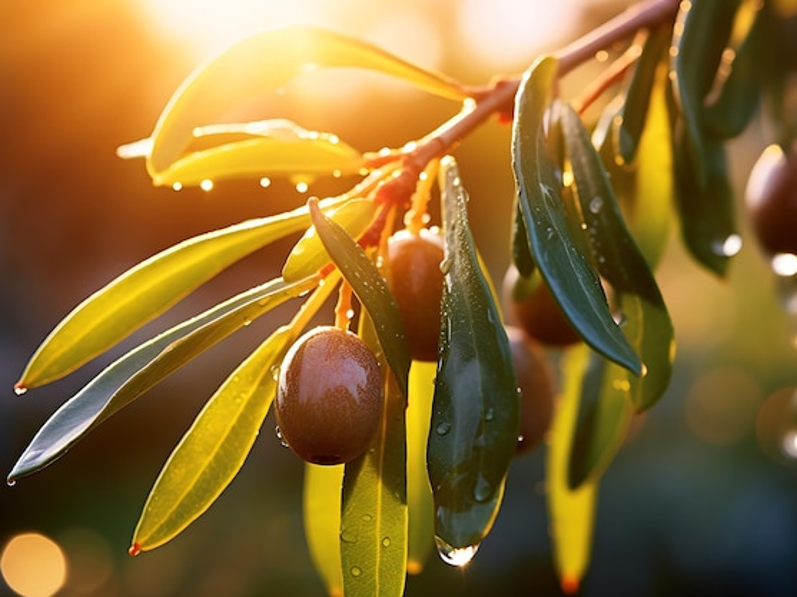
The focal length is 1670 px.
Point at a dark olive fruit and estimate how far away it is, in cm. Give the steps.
Position in the image: (328, 397)
Edges: (325, 464), (332, 327)
Span in pixels = √((332 - 325)² + (464 - 327)²) = 137 px
Real span ≈ 1.9 cm
Distance from the camera = focal length · real span / span in pixels = 1670 · 1.9 / 137 = 23.2 cm
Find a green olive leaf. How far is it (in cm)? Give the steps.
Position in the image: (468, 387)
Edges: (448, 158), (471, 550)
Span in pixels = √((471 - 448)² + (550 - 158)²) = 393 px
Real span ≈ 5.3 cm
Distance from the camera = focal length · real span / span in pixels = 1670 · 5.3 / 393 = 22.5 cm
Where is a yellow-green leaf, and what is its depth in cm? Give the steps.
Position in the image: (268, 78)
Edges: (162, 112), (457, 83)
Span in pixels = √((457 - 162)² + (112 - 83)²) = 296 px
Real span ≈ 4.8 cm
Distance from the camera = focal length · real span / span in pixels = 1670 · 4.8 / 296 = 27.1 cm
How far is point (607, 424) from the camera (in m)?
0.344
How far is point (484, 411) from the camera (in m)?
0.227
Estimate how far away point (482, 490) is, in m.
0.226
